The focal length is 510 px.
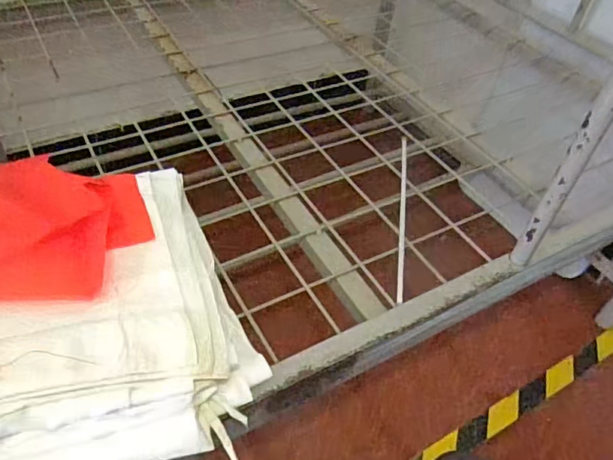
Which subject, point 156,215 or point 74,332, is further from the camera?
point 156,215

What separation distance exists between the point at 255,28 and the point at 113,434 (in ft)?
2.500

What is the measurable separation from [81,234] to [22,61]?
0.504 meters

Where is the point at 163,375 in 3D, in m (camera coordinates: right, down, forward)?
(-0.102, 0.103, 0.362)

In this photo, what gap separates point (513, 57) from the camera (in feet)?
3.480

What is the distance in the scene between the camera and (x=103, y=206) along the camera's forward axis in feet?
1.506

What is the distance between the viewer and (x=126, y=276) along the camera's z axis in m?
0.426

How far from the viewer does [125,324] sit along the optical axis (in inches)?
15.14

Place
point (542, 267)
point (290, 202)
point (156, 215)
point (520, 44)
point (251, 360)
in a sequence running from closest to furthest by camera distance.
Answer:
point (251, 360), point (156, 215), point (542, 267), point (290, 202), point (520, 44)

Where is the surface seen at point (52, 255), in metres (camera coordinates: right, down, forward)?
(-0.211, 0.022, 0.424)

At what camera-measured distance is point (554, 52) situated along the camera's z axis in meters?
1.002

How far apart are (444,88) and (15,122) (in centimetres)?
87.5

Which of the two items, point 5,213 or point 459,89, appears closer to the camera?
point 5,213

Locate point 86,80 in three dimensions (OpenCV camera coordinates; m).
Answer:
(-0.332, -0.225, 0.771)

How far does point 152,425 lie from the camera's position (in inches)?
14.10

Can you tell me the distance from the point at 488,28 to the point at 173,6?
2.107 feet

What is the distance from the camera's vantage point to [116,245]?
0.446m

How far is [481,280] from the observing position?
1.697 feet

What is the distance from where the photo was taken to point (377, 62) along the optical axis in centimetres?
86.5

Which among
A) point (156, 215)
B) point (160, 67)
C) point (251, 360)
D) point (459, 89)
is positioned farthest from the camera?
point (459, 89)

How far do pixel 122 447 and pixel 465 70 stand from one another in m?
1.043

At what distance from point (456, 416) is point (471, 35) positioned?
30.51 inches
